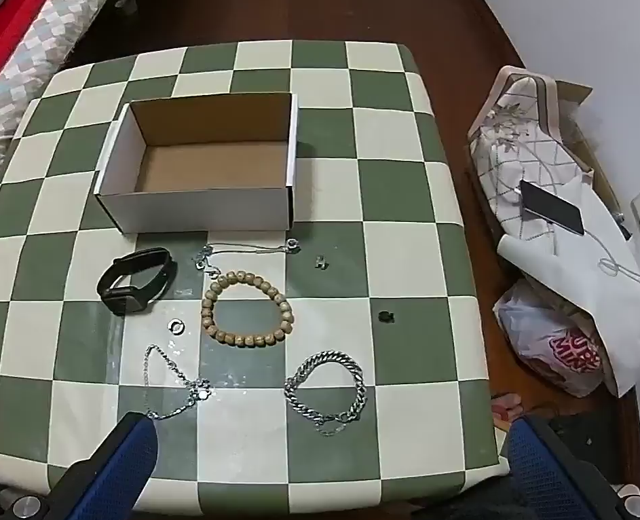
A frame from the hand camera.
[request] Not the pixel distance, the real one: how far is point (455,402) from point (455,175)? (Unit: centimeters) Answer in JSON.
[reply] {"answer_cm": 78.0}
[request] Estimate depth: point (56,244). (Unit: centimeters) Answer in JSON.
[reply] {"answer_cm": 38.7}
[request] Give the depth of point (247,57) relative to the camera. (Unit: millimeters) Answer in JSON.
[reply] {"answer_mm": 518}
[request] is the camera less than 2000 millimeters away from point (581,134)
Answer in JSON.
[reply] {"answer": true}
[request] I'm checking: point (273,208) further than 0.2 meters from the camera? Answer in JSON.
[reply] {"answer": true}
